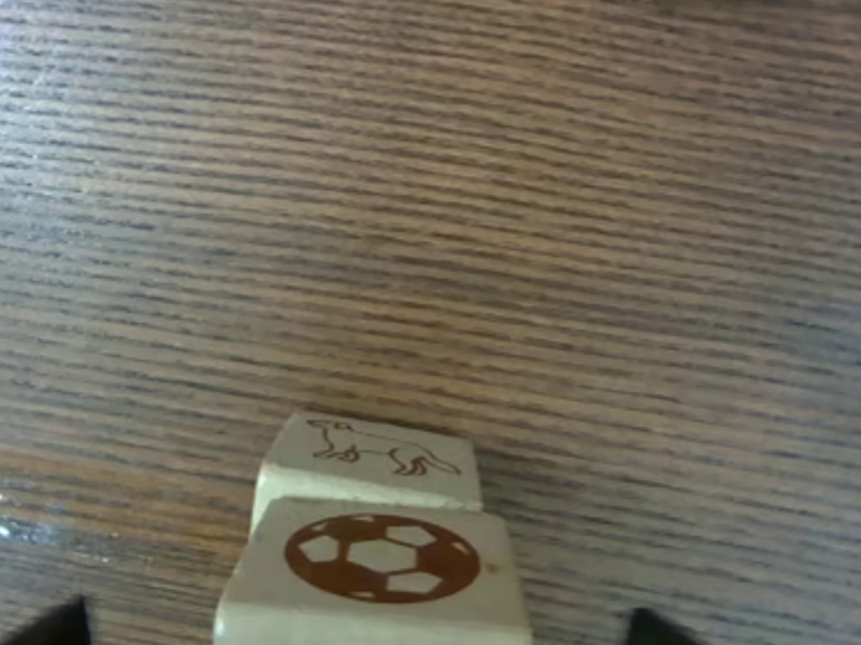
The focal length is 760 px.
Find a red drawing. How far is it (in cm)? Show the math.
Pixel: (379, 557)
Endpoints: (286, 557), (479, 557)
Apparent span = 479 - 286 = 193 px
True span ~ 2.2 cm
Depth = focal length * true span / apparent span = 760 * 2.2 / 193 = 8.7 cm
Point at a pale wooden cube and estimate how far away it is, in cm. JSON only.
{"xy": [339, 458], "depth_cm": 10.9}
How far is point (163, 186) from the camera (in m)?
0.12
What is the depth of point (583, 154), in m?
0.12
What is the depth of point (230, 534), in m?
0.14
